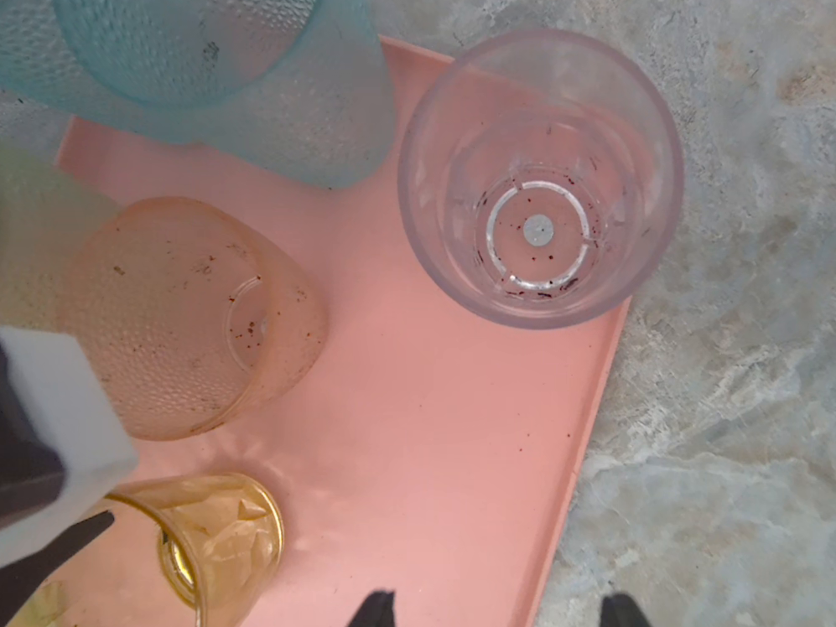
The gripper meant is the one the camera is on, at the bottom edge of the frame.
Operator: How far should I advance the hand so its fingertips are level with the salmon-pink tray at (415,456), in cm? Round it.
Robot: 13 cm
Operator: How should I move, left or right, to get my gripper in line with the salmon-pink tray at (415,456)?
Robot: Left
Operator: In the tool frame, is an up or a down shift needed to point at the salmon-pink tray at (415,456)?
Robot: Down
